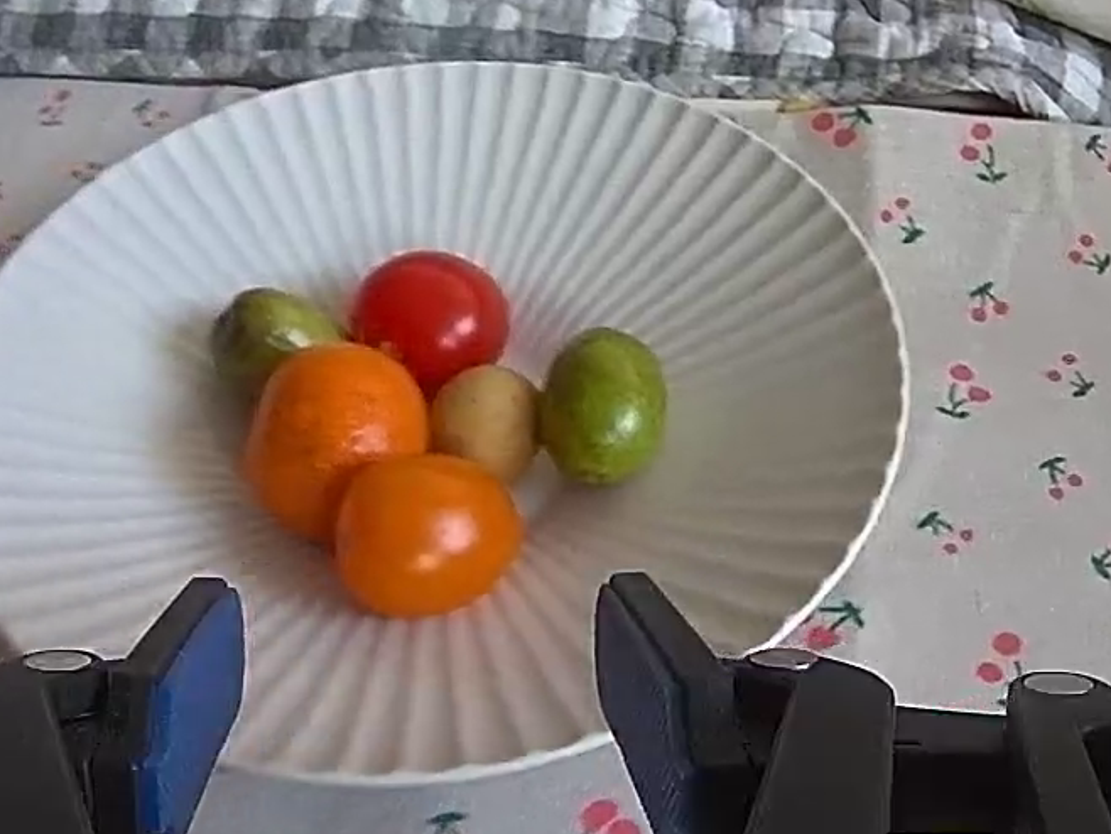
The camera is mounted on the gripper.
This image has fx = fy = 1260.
Input: Suppose the robot's fingers can barely span the white ribbed plate at (85, 434). Would they span the orange tomato at (433, 525)?
Output: yes
Input: When sorting by increasing size, is it an error if the white ribbed plate at (85, 434) comes later than the orange tomato at (433, 525)?
Output: no
